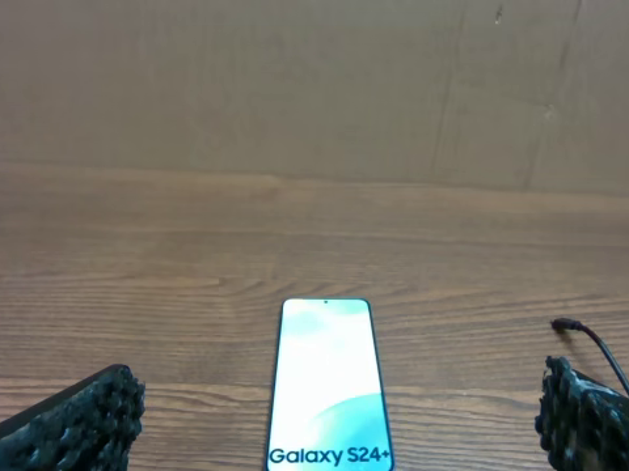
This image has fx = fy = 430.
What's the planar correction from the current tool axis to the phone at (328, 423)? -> I'd say 10 millimeters to the left and 150 millimeters down.
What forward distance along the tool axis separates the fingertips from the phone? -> 116 millimeters forward.
